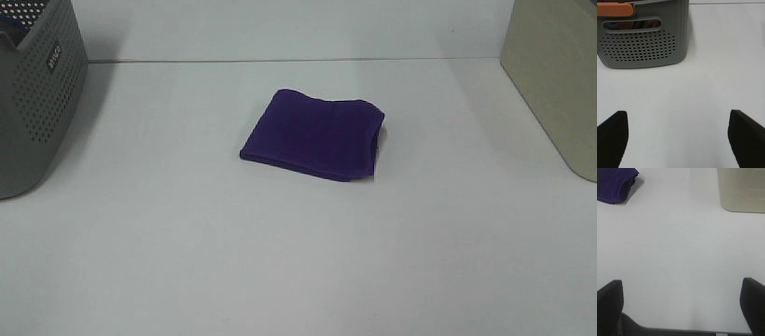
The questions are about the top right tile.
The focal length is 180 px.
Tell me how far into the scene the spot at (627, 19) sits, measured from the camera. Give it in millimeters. Approximately 341 millimeters.
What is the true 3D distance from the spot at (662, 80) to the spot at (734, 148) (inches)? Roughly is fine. I'd say 14 inches.
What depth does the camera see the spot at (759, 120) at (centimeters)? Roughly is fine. I'd estimate 39 centimeters.
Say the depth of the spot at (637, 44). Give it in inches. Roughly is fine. Maybe 16 inches.
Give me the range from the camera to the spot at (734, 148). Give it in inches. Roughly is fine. I'd say 5 inches.
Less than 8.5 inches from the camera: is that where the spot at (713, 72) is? no
